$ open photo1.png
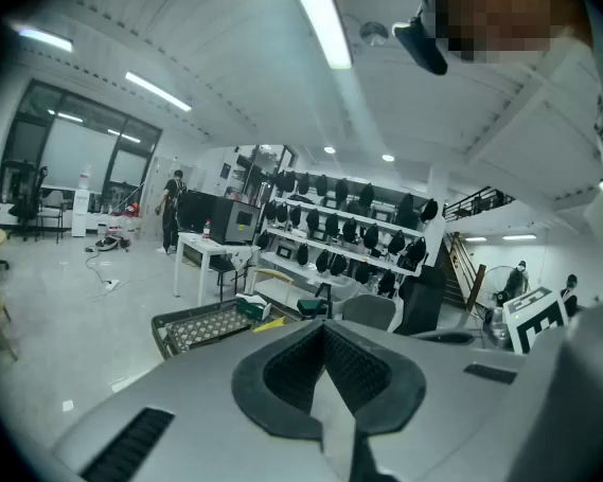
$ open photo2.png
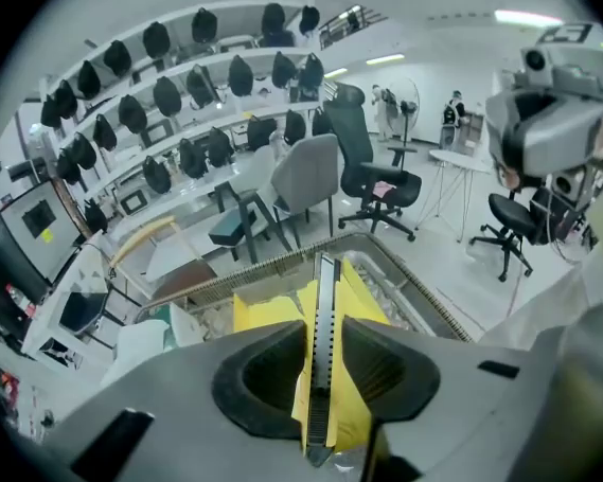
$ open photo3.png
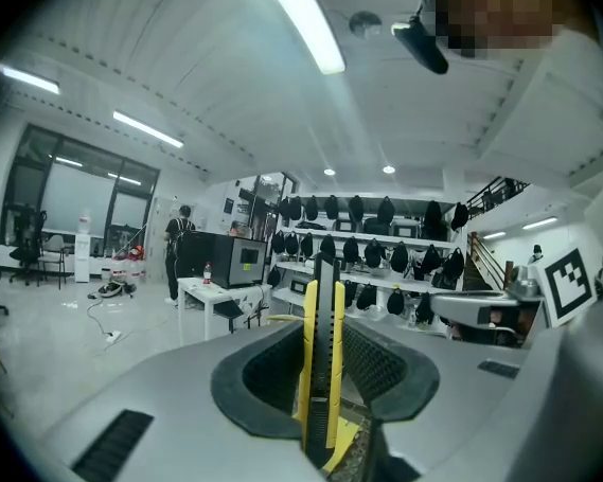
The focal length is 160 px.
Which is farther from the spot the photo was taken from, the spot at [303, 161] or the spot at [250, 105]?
spot at [303, 161]
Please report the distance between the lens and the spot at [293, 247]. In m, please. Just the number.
1.73
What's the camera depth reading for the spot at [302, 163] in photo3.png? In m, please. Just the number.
2.82
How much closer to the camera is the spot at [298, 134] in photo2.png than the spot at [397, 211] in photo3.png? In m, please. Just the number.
0.50
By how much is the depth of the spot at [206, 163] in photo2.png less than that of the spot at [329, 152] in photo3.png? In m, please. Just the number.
1.42
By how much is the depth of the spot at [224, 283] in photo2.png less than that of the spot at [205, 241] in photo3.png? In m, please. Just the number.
1.21
